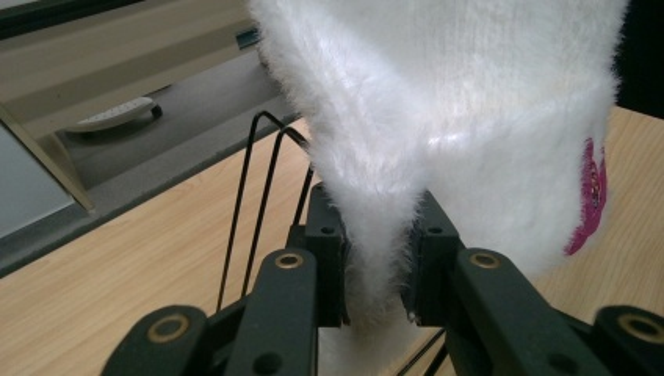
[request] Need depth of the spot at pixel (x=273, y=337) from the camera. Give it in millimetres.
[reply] 52 mm or so.
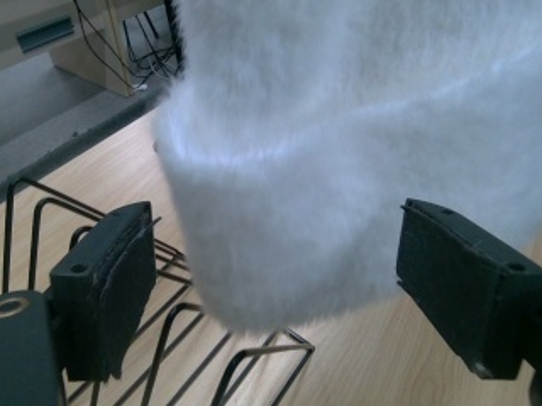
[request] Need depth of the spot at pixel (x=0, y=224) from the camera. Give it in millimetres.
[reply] 382 mm or so.
